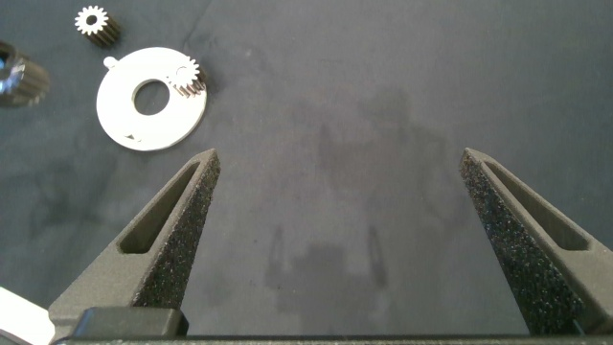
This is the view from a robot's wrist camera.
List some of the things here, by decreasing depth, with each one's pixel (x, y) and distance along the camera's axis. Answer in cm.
- small white gear: [95, 23]; 40.6 cm
- white plastic part: [118, 115]; 39.3 cm
- small white gear: [188, 80]; 38.1 cm

